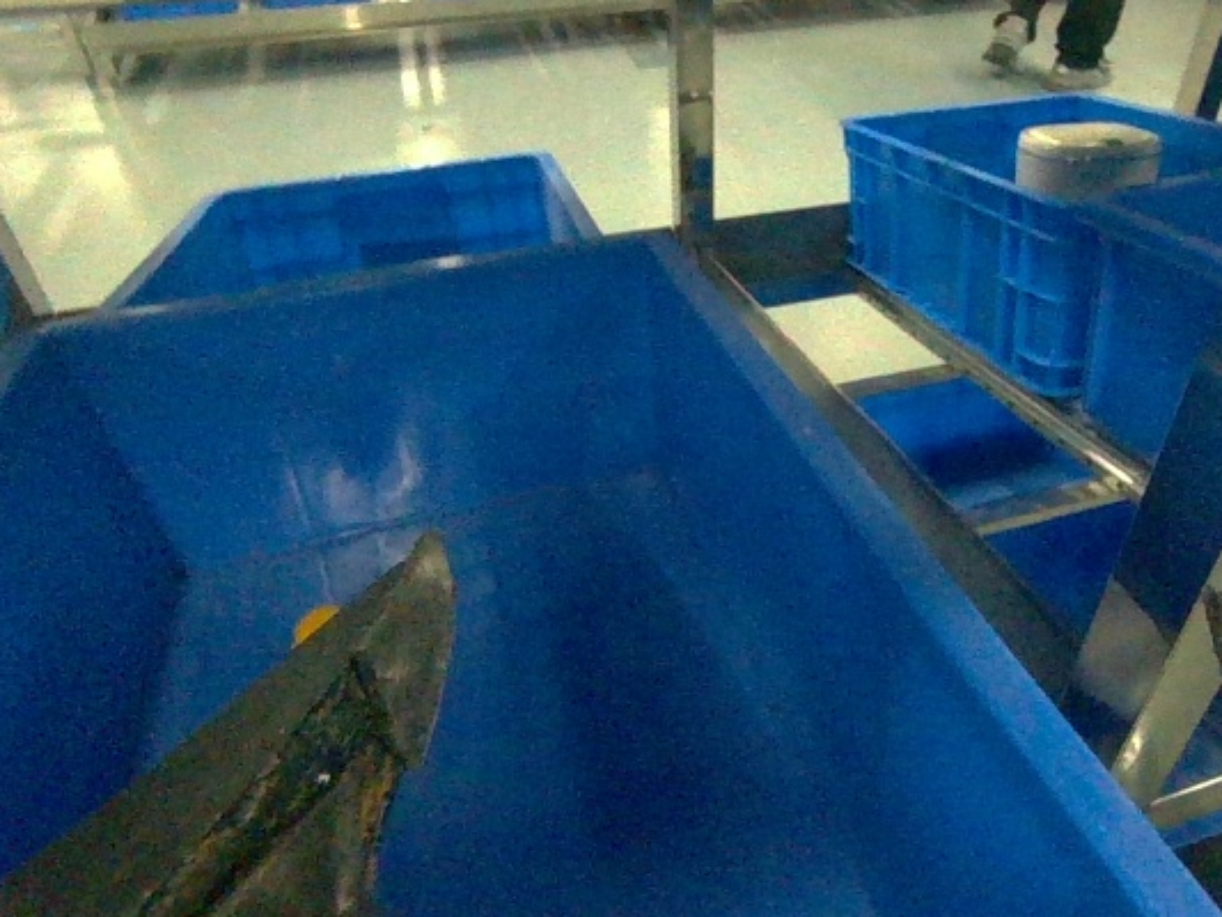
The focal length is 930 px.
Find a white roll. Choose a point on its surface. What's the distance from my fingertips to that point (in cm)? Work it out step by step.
Where the fingertips would meet: at (825, 597), depth: about 10.0 cm
White roll: at (1085, 159), depth: about 91.2 cm
Forward = object depth - fingertip depth = 91.2 - 10.0 = 81.2 cm
Right of the fingertips: about 32.7 cm
Down from the fingertips: about -25.0 cm
Total distance = sqrt(forward^2 + right^2 + down^2) = sqrt(81.2^2 + 32.7^2 + (-25.0)^2) = 91.0 cm
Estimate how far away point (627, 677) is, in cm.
49.1
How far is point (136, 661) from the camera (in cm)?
48.1
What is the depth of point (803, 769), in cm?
43.0
